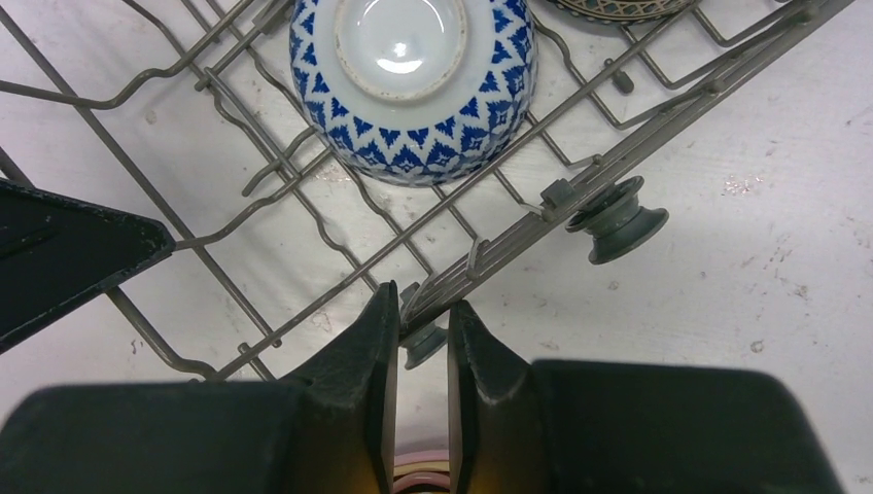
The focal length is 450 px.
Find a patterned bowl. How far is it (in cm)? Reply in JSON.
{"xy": [413, 69], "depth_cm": 16.4}
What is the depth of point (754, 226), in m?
0.219
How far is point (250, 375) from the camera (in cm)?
25.5
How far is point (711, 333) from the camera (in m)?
0.228
